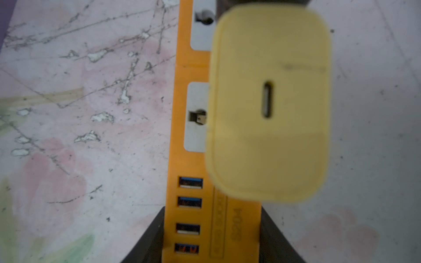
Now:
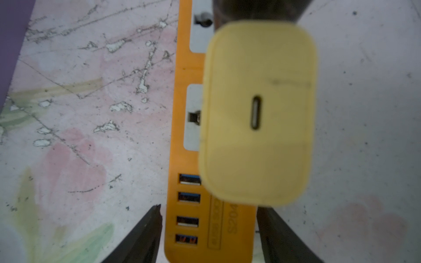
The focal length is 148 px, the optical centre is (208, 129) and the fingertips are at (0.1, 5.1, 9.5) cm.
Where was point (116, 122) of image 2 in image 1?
[97, 133]
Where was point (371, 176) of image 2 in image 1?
[346, 189]
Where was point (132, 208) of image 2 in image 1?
[113, 219]
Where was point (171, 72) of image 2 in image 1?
[153, 84]
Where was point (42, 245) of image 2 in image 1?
[20, 256]
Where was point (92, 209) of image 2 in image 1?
[72, 220]
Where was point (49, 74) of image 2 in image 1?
[29, 82]
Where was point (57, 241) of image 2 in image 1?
[35, 253]
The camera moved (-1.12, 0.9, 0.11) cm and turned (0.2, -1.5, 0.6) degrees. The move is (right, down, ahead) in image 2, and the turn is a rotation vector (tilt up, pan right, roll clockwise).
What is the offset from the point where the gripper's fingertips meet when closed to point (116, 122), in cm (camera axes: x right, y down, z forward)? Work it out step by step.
In image 1: (97, 133)
Lens distortion: small
Without the rotation = (97, 133) rotated by (-0.2, 1.5, -0.6) degrees = (103, 135)
Shift in x = 103 - 116 = -13 px
Pixels from centre = 103 - 208 = -105 px
Depth = (focal length × move right - pixels from centre × move ahead) / shift = (148 × (-1.12) - (-105) × 0.11) / (-13) = (-165.76 - (-11.55)) / (-13) = -154.21 / (-13) = 11.9 cm
Right of the camera = (x - centre x) × depth / focal length = (116 - 208) × 11.9 / 148 = -7.4 cm
Down from the camera = (y - centre y) × depth / focal length = (122 - 129) × 11.9 / 148 = -0.6 cm
Offset = (right, down, depth) - fingertips = (-7.4, -0.6, 11.9) - (0.1, 5.1, 9.5) = (-7.5, -5.7, 2.4) cm
Between the fingers? no
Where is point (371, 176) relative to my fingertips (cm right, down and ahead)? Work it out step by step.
In image 1: (346, 189)
Lens distortion: small
Without the rotation = (346, 189) rotated by (-0.2, 1.5, -0.6) degrees = (354, 190)
Shift in x = 354 - 371 = -17 px
Pixels from centre = 354 - 208 = 146 px
Depth = (focal length × move right - pixels from centre × move ahead) / shift = (148 × (-1.12) - 146 × 0.11) / (-17) = (-165.76 - 16.06) / (-17) = -181.82 / (-17) = 10.7 cm
Right of the camera ≈ 11.9 cm
Down from the camera ≈ 3.3 cm
Offset = (right, down, depth) - fingertips = (11.9, 3.3, 10.7) - (0.1, 5.1, 9.5) = (11.8, -1.8, 1.2) cm
Between the fingers? no
